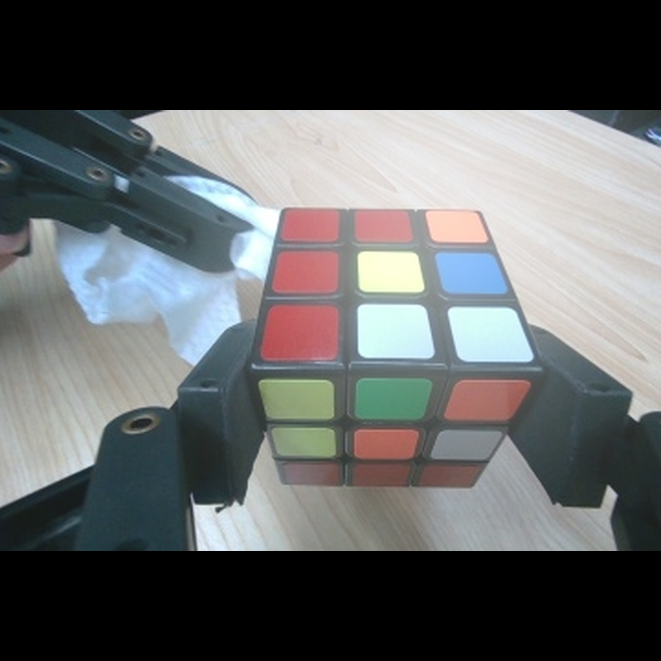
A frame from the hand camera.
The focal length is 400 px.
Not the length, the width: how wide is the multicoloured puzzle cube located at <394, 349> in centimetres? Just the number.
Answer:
4.9
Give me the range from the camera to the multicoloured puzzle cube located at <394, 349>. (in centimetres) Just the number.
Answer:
6.8
